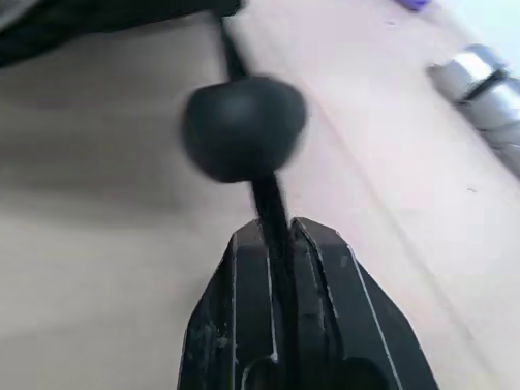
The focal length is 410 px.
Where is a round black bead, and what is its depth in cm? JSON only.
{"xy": [243, 126], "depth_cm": 7.5}
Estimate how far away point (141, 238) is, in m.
0.099
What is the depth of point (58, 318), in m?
0.083
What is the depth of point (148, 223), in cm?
10.1
